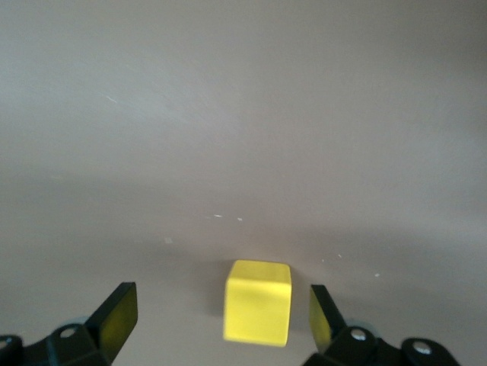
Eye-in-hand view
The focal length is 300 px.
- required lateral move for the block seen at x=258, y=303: right
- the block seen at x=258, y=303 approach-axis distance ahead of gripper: 1.9in
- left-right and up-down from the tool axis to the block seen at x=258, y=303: 0.8in to the right / 1.3in down
